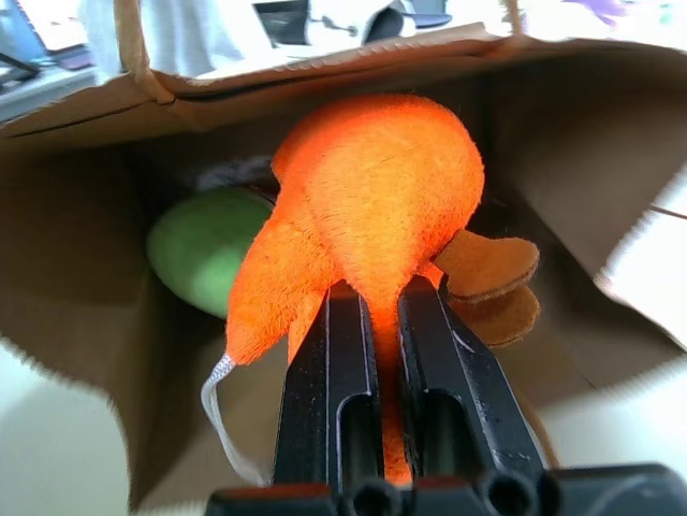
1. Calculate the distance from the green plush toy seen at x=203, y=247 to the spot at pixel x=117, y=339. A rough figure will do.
5 cm
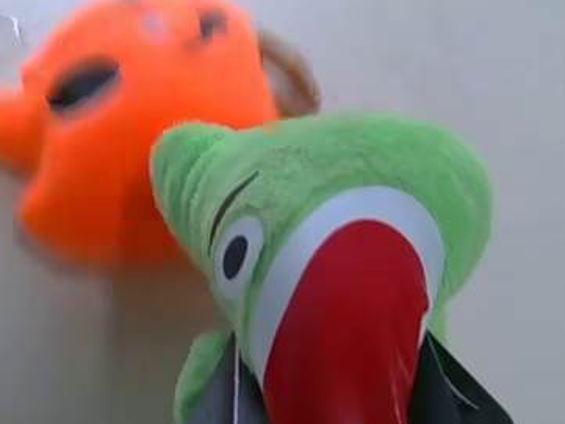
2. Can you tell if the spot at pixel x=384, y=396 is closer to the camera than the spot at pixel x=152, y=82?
Yes
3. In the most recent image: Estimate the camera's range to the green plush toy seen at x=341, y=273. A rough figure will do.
7 cm
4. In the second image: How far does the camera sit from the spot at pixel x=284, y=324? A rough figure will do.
7 cm
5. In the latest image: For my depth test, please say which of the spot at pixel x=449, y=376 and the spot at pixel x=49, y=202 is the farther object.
The spot at pixel x=49, y=202
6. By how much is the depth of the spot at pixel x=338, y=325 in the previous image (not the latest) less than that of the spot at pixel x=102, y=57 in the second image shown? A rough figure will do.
8 cm
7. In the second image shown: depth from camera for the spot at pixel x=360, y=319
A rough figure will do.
6 cm
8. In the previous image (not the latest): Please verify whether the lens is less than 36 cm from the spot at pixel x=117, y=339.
Yes
